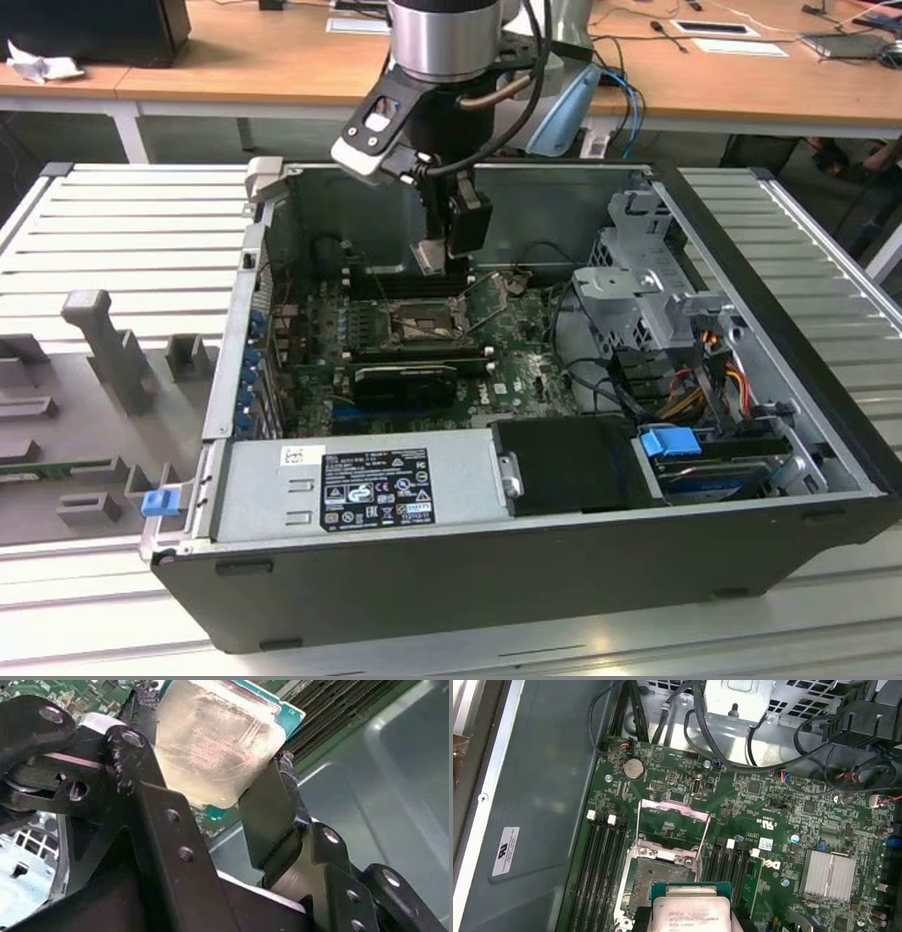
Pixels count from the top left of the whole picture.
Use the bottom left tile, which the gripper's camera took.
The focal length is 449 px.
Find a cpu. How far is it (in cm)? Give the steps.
Pixel: (220, 744)
Edge pixels: (157, 706), (264, 767)
Size in the image = √((264 - 157)² + (767 - 706)²) = 123 px
Actual size ≈ 4.1 cm
Distance from the camera = focal length × actual size / size in the image = 449 × 4.1 / 123 = 15.0 cm
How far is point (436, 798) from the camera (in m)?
0.214
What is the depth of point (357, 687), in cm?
26.5
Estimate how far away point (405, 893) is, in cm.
10.8
